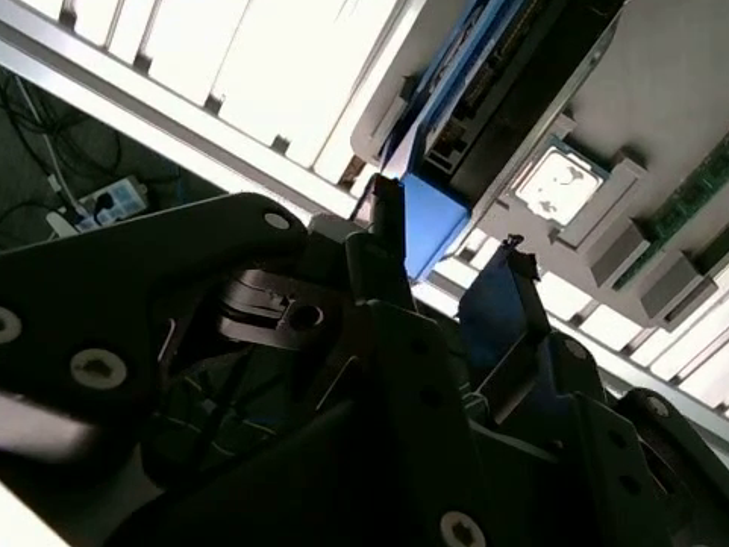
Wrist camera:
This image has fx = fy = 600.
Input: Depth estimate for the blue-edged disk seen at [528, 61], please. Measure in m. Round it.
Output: 0.14 m
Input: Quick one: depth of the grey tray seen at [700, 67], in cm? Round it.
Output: 27 cm
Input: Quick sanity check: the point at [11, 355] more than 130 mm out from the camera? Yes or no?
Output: no
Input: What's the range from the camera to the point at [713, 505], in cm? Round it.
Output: 10 cm
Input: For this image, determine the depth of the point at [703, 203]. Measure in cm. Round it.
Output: 27 cm
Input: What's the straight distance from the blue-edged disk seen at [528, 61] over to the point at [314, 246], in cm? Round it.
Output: 7 cm
